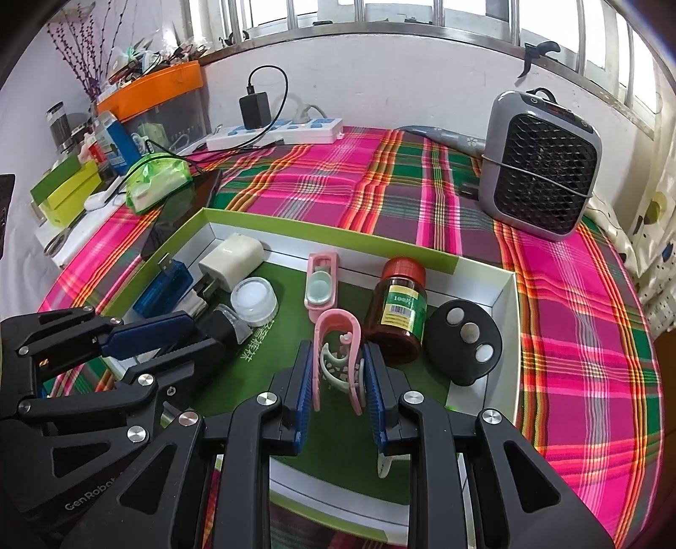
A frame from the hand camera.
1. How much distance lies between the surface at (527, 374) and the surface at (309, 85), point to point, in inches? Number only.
21.9
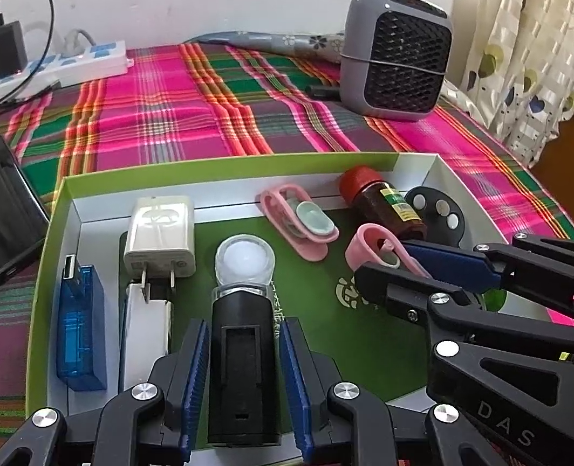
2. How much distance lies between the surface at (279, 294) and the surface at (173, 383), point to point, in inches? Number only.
3.4
